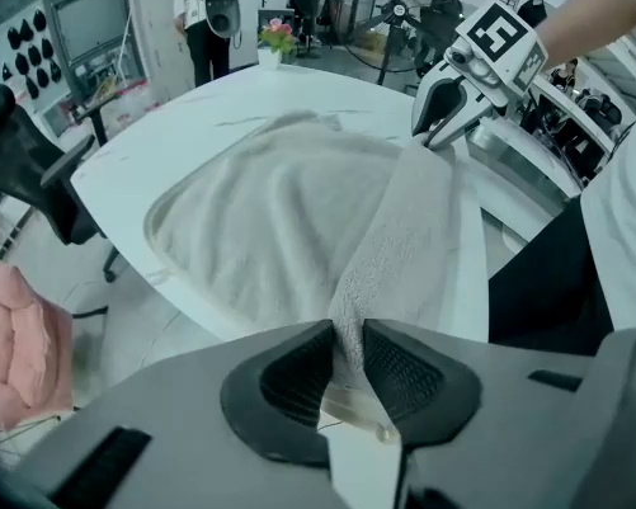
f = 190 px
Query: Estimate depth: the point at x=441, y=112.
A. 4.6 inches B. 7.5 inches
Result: B
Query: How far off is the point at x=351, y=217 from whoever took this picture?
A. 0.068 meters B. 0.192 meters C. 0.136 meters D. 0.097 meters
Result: B
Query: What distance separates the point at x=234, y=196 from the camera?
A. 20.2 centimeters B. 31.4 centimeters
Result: A
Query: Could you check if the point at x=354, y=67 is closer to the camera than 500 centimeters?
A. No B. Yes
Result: B
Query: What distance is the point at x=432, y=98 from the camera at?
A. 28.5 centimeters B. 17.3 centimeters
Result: B
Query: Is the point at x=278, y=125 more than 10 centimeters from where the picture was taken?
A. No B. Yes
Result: B
